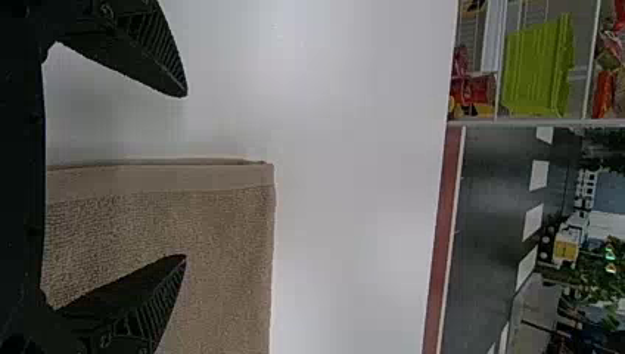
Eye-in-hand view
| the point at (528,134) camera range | 5.179 m. |
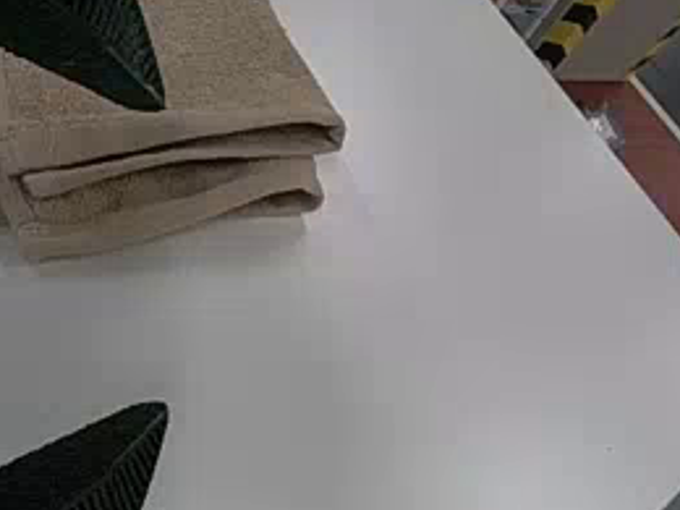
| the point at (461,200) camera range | 0.397 m. |
